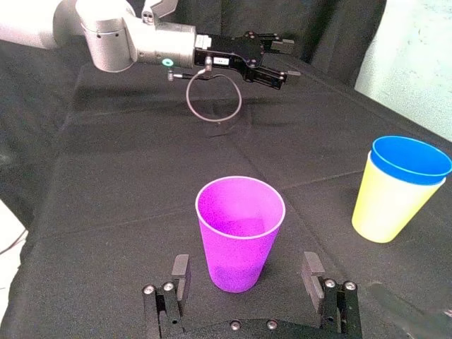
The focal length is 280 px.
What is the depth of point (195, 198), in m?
0.321
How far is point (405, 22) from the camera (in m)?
0.785
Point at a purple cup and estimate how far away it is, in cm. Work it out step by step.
Pixel: (241, 211)
Opposite edges: (234, 176), (255, 282)
Apparent span = √((255 − 234)² + (282 − 176)²) = 108 px
Real span ≈ 8.9 cm
Depth = focal length × real span ÷ apparent span = 280 × 8.9 ÷ 108 = 23.1 cm
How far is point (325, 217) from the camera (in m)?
0.307
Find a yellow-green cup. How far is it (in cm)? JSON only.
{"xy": [386, 187], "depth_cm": 24.1}
